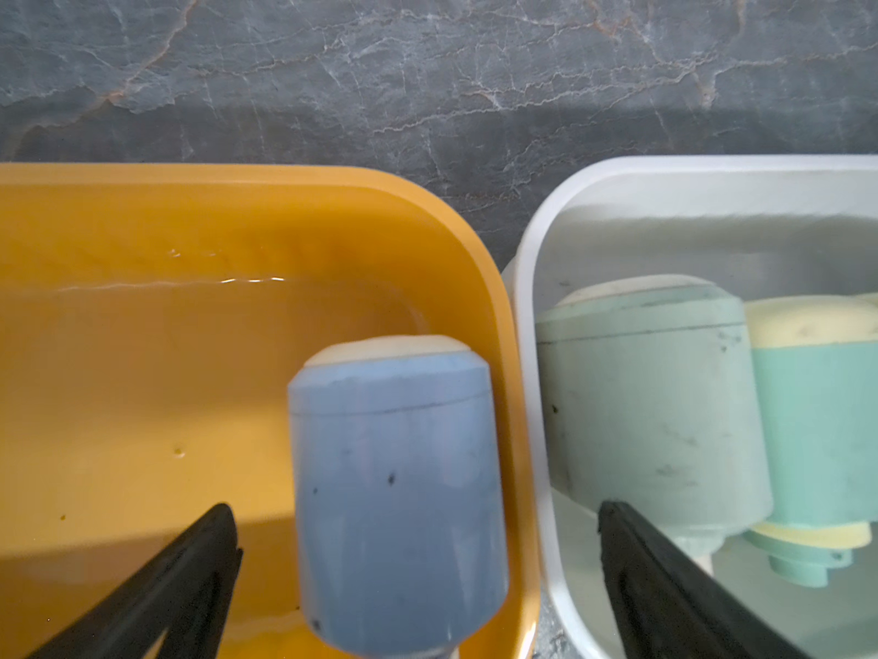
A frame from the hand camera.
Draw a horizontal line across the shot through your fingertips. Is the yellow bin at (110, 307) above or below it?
above

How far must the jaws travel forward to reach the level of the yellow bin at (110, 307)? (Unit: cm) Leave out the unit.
7.6

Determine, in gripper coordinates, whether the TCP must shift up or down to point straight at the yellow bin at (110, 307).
up

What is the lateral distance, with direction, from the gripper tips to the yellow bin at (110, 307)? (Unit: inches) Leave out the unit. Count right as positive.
-5.0

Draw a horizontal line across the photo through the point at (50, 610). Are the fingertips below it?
no

